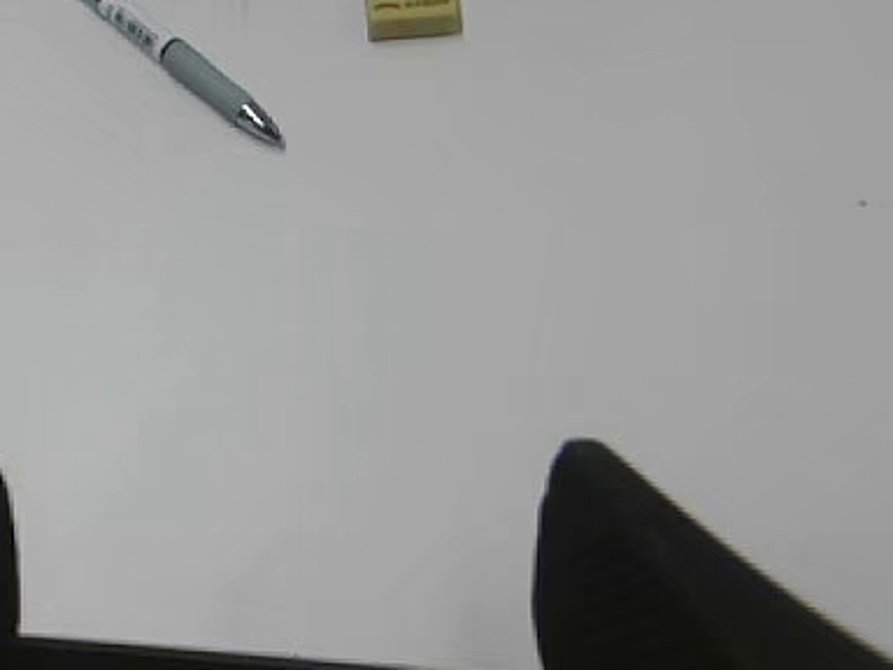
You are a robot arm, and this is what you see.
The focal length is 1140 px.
### Which way should the end effector shift to line up with the eraser @ (417, 3), left or right?
[A] left
[B] right
[B]

### how much further does the gripper need to advance to be level with the eraser @ (417, 3)
[A] 447 millimeters
[B] 310 millimeters
[C] 149 millimeters
[D] 215 millimeters
[B]

